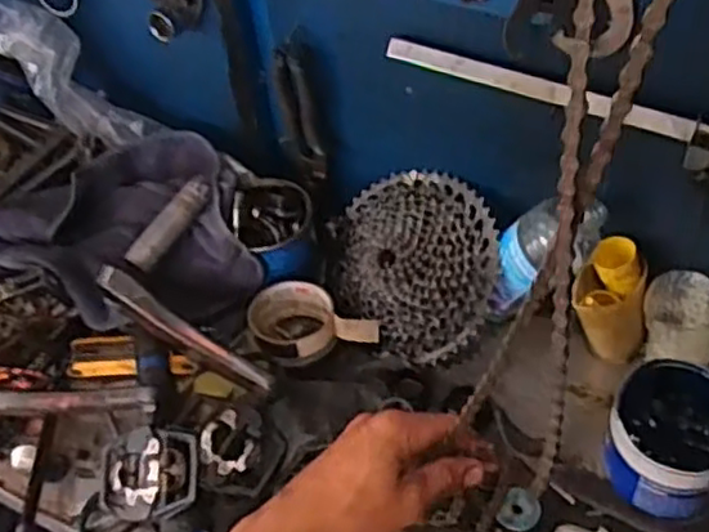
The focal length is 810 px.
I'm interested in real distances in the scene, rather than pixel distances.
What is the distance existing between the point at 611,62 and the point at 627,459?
31.5cm

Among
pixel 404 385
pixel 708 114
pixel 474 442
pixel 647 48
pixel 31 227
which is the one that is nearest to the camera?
pixel 647 48

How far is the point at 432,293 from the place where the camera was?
771 millimetres

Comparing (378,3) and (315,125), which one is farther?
(315,125)

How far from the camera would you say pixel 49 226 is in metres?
0.831

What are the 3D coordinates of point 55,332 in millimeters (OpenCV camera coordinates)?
(-296, 65, 837)

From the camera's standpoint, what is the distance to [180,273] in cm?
81.7

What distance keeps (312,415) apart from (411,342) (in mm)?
118

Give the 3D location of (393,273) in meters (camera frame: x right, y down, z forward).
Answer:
(0.037, 0.007, 0.774)

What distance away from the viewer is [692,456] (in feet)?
2.202

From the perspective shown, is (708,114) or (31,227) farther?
(31,227)

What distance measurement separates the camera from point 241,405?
730mm

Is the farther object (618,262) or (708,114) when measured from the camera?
(618,262)

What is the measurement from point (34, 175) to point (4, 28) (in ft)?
0.533

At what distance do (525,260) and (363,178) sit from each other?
21.5cm

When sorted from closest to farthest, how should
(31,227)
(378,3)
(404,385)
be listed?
(378,3) < (404,385) < (31,227)

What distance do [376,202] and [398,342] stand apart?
14.7 cm

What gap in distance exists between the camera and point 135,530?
2.330 feet

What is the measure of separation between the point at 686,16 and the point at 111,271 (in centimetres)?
54.2

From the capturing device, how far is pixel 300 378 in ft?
2.523

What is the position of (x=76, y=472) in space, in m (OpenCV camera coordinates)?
(-0.245, 0.181, 0.751)

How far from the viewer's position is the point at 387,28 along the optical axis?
0.700 meters

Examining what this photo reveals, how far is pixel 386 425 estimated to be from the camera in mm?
506
